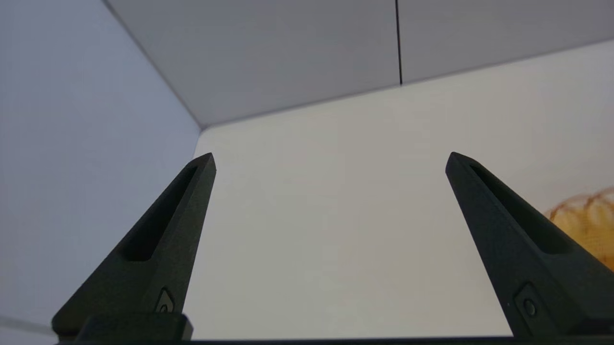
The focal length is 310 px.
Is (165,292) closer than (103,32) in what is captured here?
Yes

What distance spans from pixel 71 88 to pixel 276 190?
0.294 metres

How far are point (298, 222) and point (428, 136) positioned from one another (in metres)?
0.240

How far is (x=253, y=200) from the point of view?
0.495m

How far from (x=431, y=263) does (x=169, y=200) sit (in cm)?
33.9

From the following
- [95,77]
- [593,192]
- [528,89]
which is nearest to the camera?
[593,192]

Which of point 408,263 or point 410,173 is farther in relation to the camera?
point 410,173

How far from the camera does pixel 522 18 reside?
0.466m

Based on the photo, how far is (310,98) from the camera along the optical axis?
58.6cm

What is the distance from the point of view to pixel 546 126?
43.3 centimetres

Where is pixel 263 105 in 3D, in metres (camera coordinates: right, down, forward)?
(-0.094, -0.138, 0.598)

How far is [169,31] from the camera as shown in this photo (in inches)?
18.83

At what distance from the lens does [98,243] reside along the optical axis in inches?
14.77

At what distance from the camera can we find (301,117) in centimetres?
58.7

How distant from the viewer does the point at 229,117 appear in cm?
62.1

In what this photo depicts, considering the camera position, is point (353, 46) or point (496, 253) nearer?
point (496, 253)

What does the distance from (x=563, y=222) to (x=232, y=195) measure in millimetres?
440

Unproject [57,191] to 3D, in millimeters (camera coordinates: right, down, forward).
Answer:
(-279, 16, 336)

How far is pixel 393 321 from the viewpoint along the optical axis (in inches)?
13.23

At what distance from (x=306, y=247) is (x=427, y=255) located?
15.4 centimetres

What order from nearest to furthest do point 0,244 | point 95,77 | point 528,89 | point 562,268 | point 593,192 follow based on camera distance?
1. point 562,268
2. point 0,244
3. point 593,192
4. point 95,77
5. point 528,89

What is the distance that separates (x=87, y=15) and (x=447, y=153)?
0.527m

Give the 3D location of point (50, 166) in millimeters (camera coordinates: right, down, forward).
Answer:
(-284, -11, 332)
